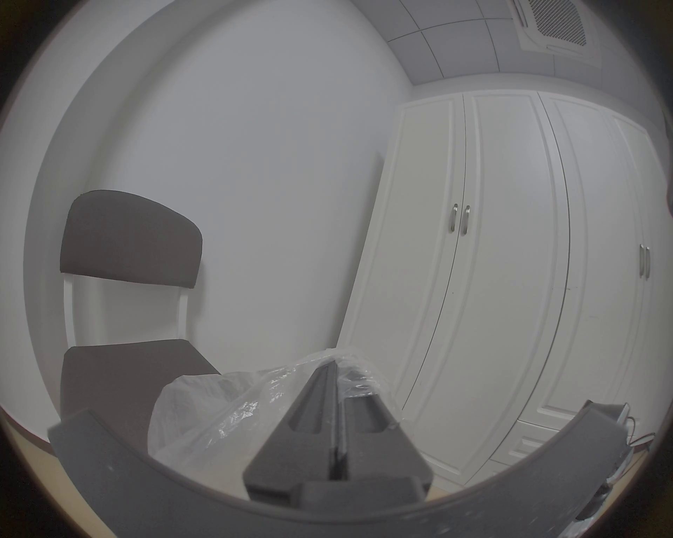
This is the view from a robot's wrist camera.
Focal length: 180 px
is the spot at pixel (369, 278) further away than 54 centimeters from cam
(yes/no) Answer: yes
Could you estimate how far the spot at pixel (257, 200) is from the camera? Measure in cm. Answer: around 64.1 centimeters
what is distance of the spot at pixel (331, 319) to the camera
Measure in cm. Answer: around 111.1 centimeters
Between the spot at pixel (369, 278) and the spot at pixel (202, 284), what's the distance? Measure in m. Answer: around 0.662 meters
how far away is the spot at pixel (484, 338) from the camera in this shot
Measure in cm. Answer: around 45.8 centimeters
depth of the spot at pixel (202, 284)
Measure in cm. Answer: around 55.3 centimeters
